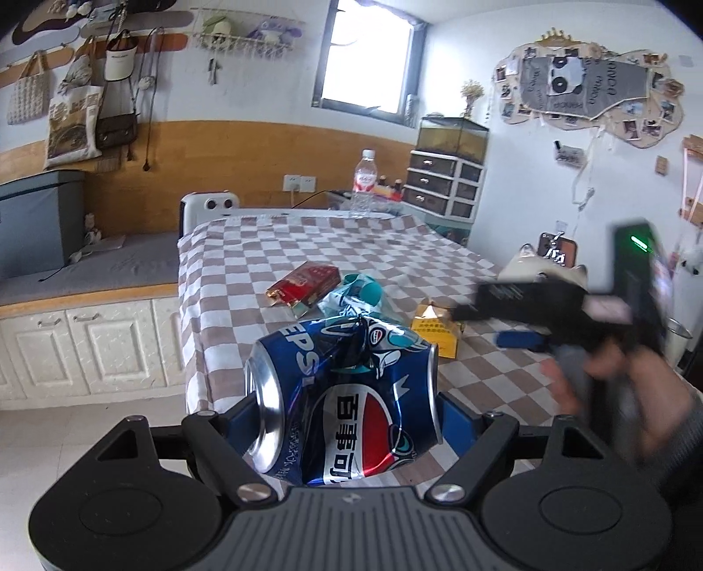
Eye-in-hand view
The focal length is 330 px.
How far does the crushed blue cola can at (x=342, y=395) lie from the point of view of this shot?
(1) 8cm
(2) 13cm
(3) 21cm
(2) 13cm
How far does the spot at (x=174, y=137) lie from the point of view of this shot?
(1) 68cm
(2) 194cm
(3) 115cm
(3) 115cm
How far does the spot at (x=458, y=472) lie from the point of view of this shot?
(1) 4cm
(2) 7cm
(2) 7cm
How far does the spot at (x=123, y=231) lie from the point of view of this shot?
(1) 122cm
(2) 233cm
(1) 122cm
